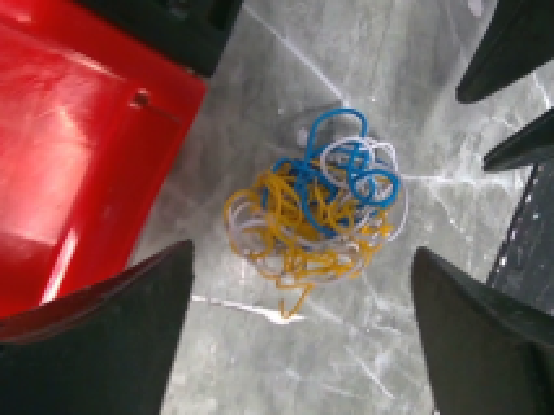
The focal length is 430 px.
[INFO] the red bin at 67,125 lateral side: left
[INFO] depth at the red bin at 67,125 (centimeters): 16
